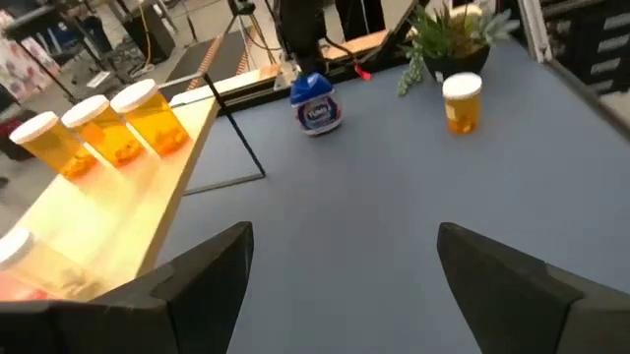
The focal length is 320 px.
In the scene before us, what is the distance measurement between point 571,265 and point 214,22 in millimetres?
4438

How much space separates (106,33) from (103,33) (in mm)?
90

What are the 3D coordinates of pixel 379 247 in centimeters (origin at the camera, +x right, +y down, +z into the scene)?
(6.8, 7.4, 35.1)

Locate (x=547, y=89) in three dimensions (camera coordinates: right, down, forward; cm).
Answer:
(31.9, -12.5, 43.7)

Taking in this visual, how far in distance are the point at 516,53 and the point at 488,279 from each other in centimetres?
56.7

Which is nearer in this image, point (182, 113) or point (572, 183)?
point (572, 183)

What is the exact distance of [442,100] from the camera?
19.22 inches

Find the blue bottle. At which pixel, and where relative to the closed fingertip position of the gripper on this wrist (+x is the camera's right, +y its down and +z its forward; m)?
(317, 103), offset (-0.011, -0.135, 0.377)

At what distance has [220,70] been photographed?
2820mm

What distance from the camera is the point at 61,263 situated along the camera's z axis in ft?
0.67

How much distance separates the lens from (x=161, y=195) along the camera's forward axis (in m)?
0.29

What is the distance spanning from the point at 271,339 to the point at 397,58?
508 millimetres

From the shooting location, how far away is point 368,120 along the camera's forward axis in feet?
1.68

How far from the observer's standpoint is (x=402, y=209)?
0.38 m

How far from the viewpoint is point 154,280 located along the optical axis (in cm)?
6.4

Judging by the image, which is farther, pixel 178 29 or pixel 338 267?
pixel 178 29

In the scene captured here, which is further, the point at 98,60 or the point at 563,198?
the point at 98,60

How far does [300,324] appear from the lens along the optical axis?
318mm
